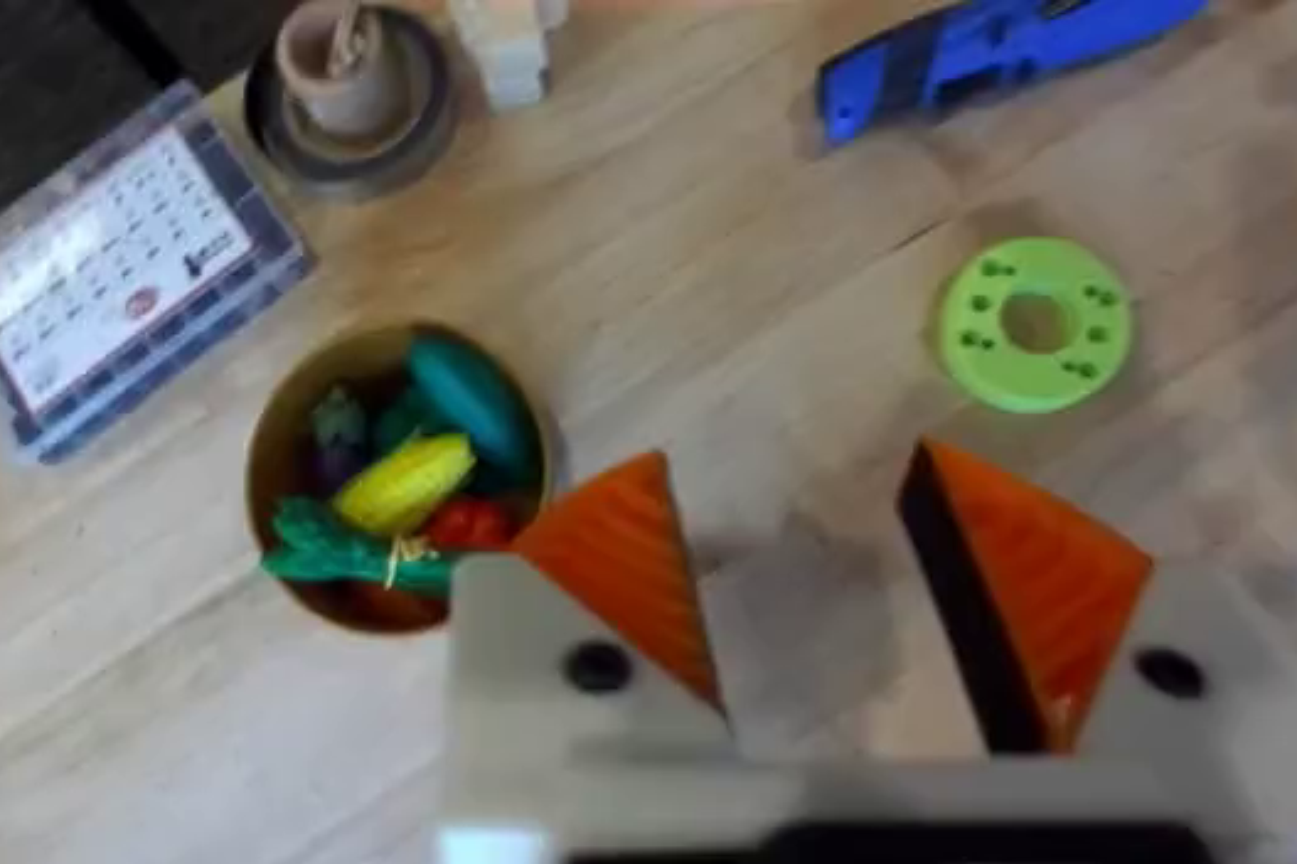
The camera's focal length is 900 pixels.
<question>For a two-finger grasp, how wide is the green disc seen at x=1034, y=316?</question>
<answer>Close to 90 millimetres.</answer>
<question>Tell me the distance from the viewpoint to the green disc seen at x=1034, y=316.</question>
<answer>It's about 467 millimetres away.</answer>
